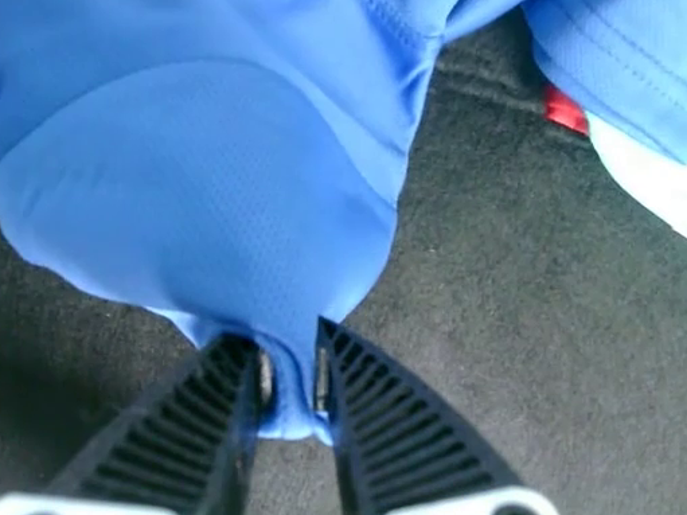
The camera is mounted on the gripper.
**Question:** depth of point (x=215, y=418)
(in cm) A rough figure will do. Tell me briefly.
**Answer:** In camera coordinates, point (x=215, y=418) has a depth of 10 cm.

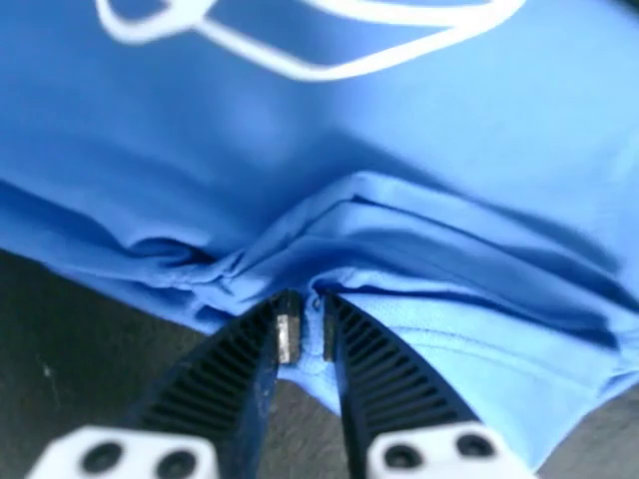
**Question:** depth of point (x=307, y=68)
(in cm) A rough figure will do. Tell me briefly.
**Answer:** In camera coordinates, point (x=307, y=68) has a depth of 13 cm.

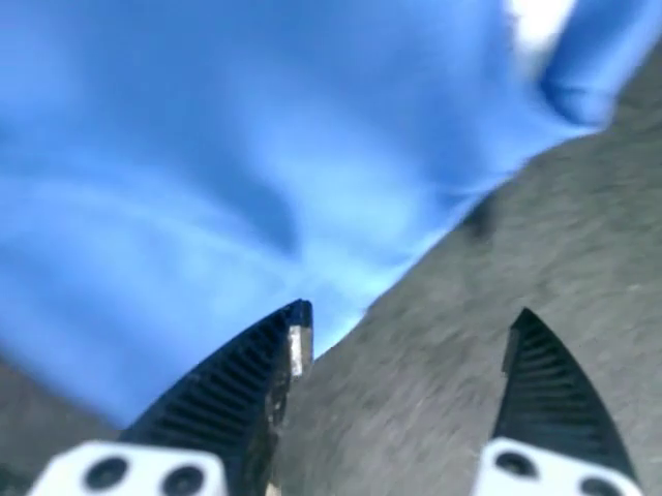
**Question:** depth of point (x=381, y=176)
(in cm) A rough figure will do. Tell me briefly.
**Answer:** In camera coordinates, point (x=381, y=176) has a depth of 13 cm.

